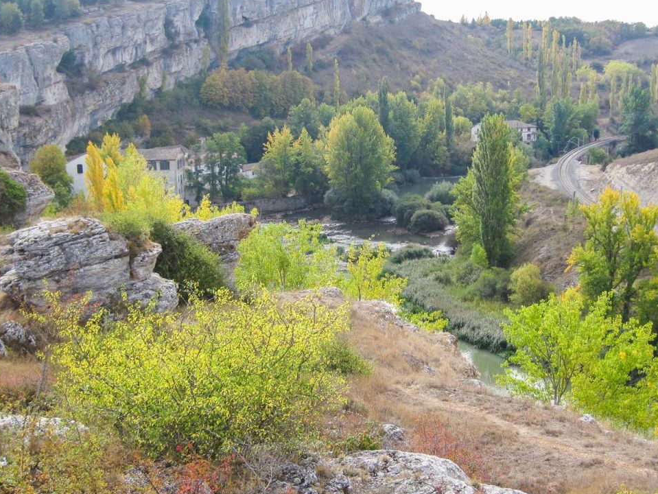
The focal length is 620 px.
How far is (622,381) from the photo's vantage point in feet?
71.2

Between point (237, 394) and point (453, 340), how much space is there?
17.2 m

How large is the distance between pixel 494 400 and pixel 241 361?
1014 cm

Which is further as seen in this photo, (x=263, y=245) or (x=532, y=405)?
(x=263, y=245)

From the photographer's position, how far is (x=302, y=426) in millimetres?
9780

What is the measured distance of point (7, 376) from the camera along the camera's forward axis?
41.2 ft

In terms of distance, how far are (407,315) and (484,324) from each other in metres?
6.48

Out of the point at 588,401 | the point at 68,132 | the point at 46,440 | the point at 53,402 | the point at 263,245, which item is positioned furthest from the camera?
the point at 68,132

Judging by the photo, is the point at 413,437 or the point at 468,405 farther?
the point at 468,405

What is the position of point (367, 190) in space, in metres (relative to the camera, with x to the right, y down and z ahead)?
(4.19, -6.16, 67.70)

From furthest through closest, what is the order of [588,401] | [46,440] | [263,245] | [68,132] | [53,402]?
[68,132] > [263,245] > [588,401] > [53,402] > [46,440]

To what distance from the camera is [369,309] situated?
81.1 ft

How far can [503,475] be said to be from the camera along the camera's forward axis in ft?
37.8

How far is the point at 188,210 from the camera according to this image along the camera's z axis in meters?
36.1

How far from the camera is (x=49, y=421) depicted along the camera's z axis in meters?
9.17

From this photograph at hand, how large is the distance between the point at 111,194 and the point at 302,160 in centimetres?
3980

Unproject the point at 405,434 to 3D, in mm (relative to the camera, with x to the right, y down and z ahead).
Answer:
(1495, 3680, 12165)

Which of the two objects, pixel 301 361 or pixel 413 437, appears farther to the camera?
pixel 413 437

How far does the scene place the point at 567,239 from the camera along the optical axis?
44484mm

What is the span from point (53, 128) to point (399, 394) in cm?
6447

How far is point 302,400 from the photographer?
9720 mm

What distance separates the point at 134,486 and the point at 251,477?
4.99 feet

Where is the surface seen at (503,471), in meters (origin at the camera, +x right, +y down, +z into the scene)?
(3.31, 4.26, 11.72)
